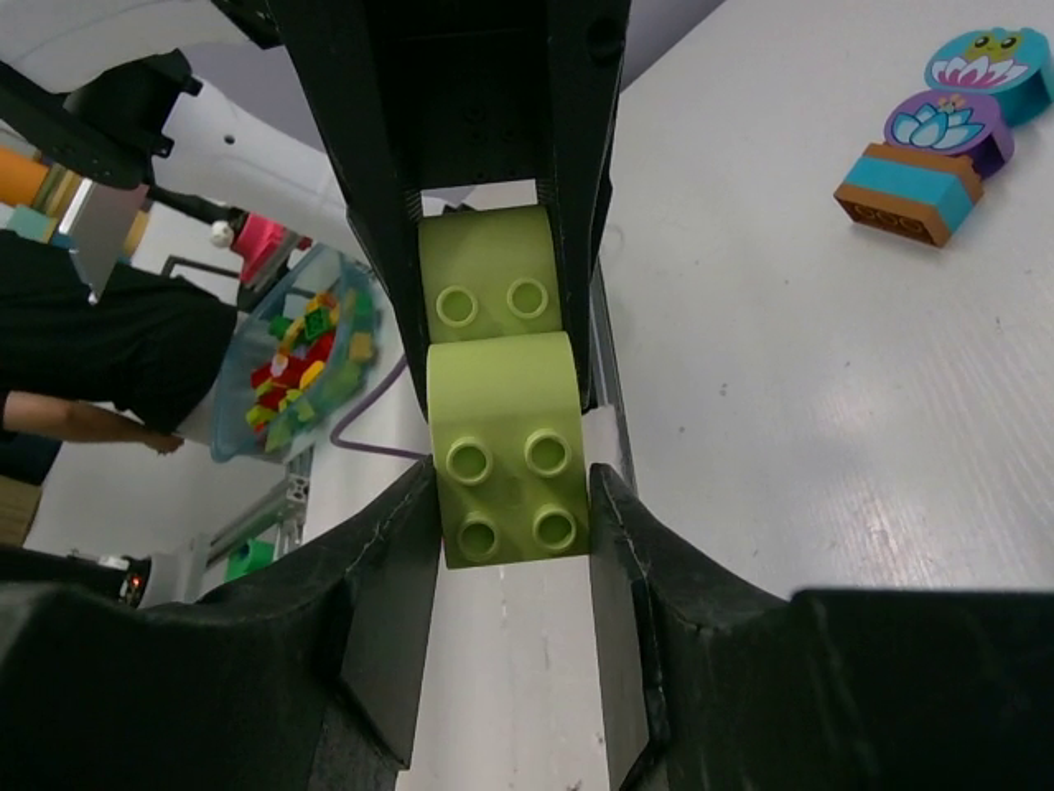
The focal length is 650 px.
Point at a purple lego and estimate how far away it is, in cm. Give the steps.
Location: (939, 122)
Edge pixels: (899, 105), (1013, 146)
Apparent size = √((1013 − 899)² + (146 − 105)²) = 121 px
True size ≈ 6.6 cm
Depth = focal length × true size / apparent size = 650 × 6.6 / 121 = 35.5 cm
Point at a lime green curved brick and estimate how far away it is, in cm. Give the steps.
Location: (503, 394)
Edge pixels: (496, 338), (520, 561)
Apparent size = √((520 − 496)² + (561 − 338)²) = 224 px
True size ≈ 4.8 cm
Depth = focal length × true size / apparent size = 650 × 4.8 / 224 = 13.9 cm
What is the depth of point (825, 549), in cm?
35.0
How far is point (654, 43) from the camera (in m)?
0.682
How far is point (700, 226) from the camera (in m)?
0.517
